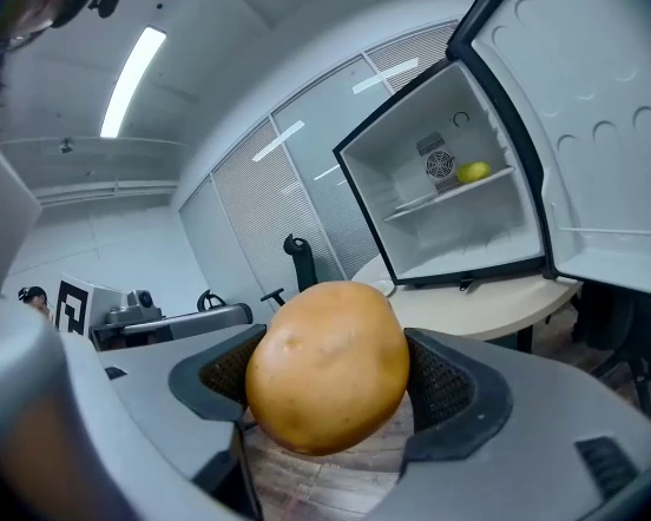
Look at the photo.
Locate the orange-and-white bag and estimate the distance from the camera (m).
This image doesn't seem to have an orange-and-white bag in it.
Give a pixel on a smooth tan potato, and its distance along the optical axis in m.
[327, 358], 0.06 m
